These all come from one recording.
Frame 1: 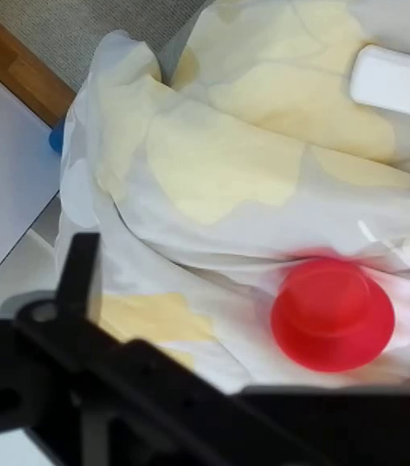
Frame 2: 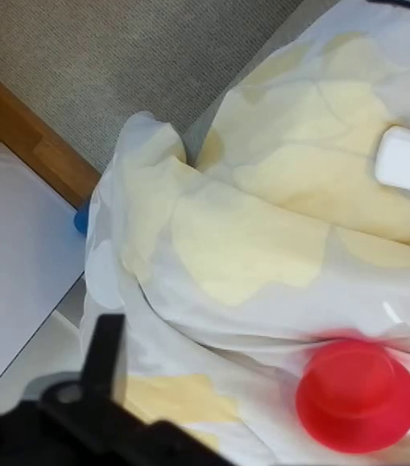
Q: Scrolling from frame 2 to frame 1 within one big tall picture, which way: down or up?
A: down
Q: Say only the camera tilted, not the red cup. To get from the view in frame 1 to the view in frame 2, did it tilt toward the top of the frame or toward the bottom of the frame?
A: toward the top of the frame
